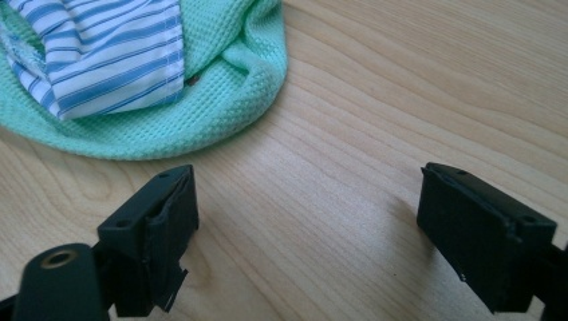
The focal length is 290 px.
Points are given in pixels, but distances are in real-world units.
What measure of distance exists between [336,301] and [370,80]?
0.316 ft

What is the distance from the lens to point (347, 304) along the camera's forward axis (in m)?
0.092

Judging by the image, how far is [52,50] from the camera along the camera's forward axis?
0.109 m

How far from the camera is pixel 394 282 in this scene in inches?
3.74

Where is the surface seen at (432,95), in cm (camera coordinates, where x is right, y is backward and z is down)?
(6.8, -13.2, -2.9)

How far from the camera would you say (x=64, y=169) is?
0.375 feet

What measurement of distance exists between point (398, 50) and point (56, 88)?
14.8 cm

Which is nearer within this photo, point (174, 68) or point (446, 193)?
point (446, 193)

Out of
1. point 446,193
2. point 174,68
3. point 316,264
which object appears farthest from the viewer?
point 174,68

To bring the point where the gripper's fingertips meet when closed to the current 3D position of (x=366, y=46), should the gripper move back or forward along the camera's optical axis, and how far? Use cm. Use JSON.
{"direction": "forward", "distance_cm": 3.5}

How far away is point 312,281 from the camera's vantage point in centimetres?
9.5

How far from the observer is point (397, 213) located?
0.348 feet

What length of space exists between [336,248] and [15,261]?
0.109 meters

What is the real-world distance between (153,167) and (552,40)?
7.97 inches

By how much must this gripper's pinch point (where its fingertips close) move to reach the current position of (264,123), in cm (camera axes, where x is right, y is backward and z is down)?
(-1.7, -1.2, -2.2)

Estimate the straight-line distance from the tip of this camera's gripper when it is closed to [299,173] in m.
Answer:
0.003

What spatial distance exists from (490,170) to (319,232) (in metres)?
0.073

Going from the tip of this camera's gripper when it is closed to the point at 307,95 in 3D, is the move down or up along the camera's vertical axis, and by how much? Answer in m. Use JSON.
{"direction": "up", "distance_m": 0.036}

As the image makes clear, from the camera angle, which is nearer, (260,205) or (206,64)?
(260,205)

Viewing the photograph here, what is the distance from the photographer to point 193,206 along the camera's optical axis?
0.090 metres

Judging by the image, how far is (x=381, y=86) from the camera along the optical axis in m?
0.134

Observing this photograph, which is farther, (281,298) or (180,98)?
(180,98)

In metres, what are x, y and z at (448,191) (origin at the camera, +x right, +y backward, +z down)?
(0.043, -0.076, 0.008)

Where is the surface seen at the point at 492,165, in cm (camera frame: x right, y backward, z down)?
(8.3, -11.5, 0.2)

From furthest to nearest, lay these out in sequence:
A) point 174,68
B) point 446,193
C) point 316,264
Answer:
point 174,68 > point 316,264 > point 446,193

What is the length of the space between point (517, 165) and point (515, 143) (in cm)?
1.0

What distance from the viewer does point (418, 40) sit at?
0.149 m
